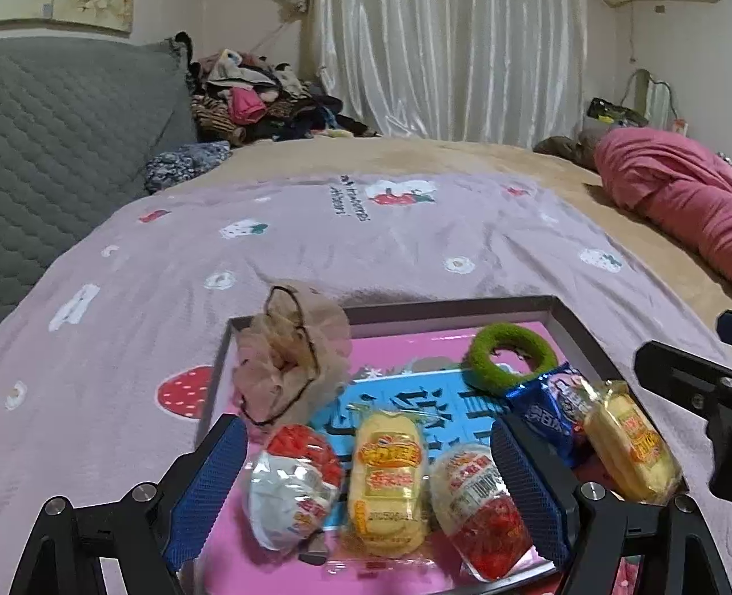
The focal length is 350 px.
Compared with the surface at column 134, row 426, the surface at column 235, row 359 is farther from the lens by 0.057 m.
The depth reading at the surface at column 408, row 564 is 0.147 m.
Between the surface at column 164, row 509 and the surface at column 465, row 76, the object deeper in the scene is the surface at column 465, row 76.
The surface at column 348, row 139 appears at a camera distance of 1.325 m.
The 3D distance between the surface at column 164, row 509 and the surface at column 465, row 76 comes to 2.694 m.
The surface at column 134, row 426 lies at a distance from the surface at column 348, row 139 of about 1.335 m.
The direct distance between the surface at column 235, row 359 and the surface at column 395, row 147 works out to 1.070 m.
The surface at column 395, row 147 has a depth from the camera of 1.150 m.
